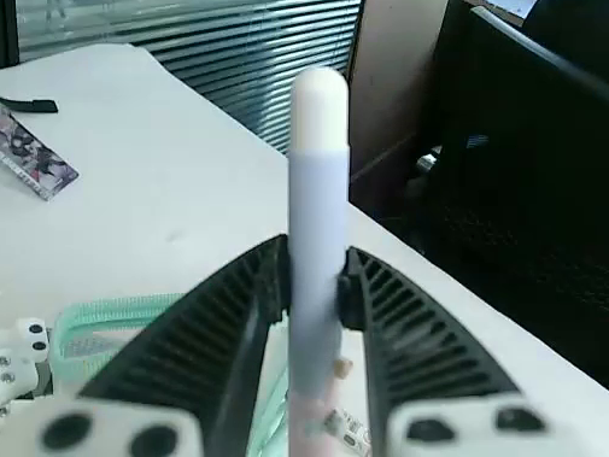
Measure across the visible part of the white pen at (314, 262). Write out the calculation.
True size ≈ 1.2 cm
Edges: (291, 262), (344, 262)
Size in the image = 344 − 291 = 53 px
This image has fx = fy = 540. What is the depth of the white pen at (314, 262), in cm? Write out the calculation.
Depth = focal length × true size ÷ size in the image = 540 × 1.2 ÷ 53 = 12.2 cm
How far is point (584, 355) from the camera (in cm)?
81.1
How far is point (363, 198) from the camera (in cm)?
142.5
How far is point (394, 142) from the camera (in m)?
1.436
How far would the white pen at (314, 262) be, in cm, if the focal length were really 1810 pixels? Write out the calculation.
Depth = focal length × true size ÷ size in the image = 1810 × 1.2 ÷ 53 = 41.0 cm
